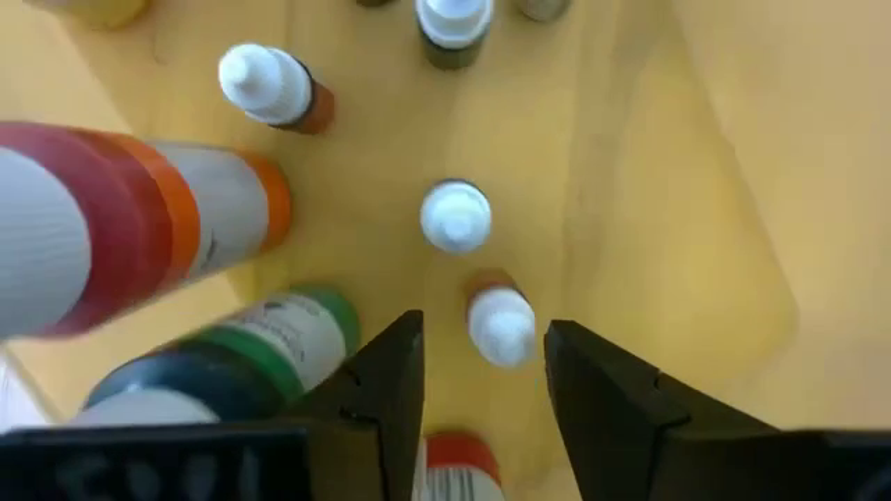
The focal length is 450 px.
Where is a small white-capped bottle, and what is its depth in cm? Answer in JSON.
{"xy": [270, 85], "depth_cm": 10.0}
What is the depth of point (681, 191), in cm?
14.8
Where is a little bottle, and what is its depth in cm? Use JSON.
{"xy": [499, 311], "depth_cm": 11.2}
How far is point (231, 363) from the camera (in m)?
0.079
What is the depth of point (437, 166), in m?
0.145
